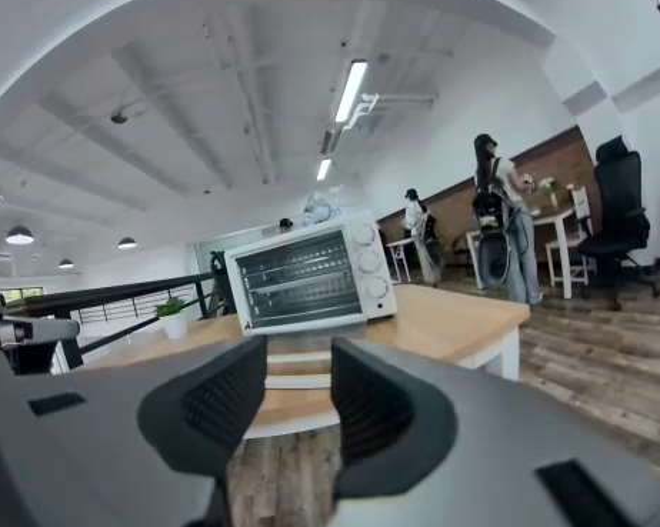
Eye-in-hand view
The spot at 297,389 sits 0.34 m from the camera.
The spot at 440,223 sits 4.02 m from the camera.
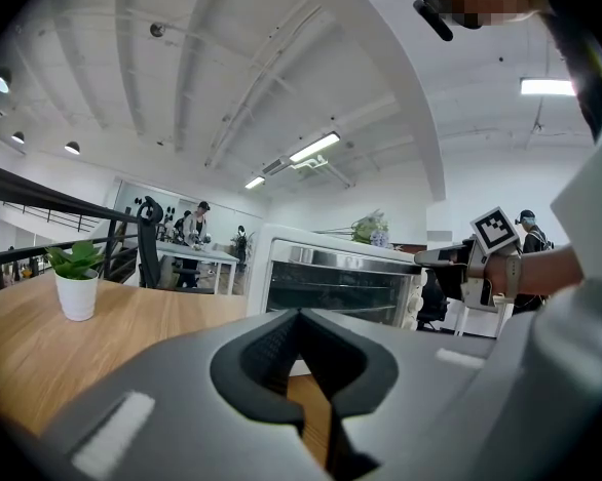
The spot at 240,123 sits 2.66 m from the camera.
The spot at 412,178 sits 2.68 m from the camera.
